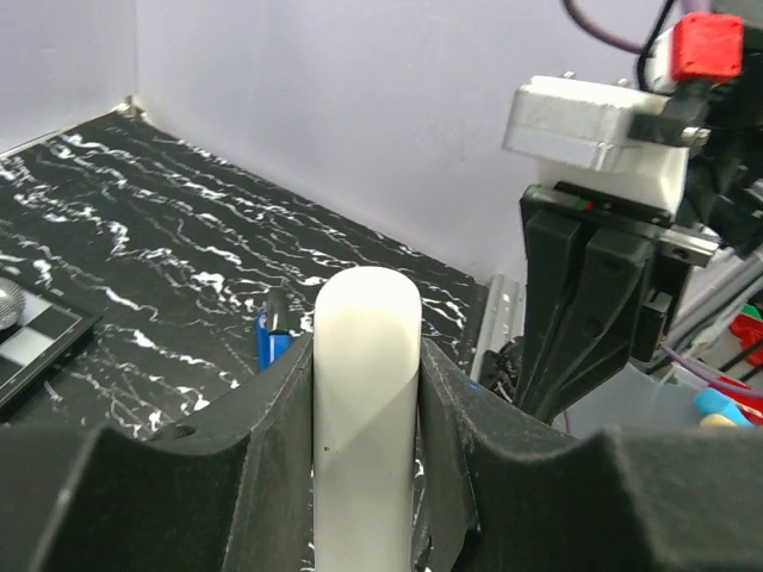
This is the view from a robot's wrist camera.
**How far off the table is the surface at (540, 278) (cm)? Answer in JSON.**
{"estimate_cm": 35.5}

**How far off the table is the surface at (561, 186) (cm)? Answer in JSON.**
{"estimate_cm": 39.1}

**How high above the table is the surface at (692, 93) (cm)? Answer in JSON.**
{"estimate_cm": 44.9}

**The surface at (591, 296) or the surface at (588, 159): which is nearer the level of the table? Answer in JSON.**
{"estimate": "surface at (591, 296)"}

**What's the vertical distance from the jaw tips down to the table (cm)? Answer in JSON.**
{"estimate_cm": 36.1}

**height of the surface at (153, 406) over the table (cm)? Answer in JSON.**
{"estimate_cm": 0.0}

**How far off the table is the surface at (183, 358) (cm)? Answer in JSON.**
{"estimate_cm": 0.0}

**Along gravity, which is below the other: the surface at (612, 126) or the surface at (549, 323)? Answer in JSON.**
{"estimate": "surface at (549, 323)"}

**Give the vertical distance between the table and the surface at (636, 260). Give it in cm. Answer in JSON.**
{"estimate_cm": 39.2}

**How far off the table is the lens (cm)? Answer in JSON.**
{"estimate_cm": 47.4}

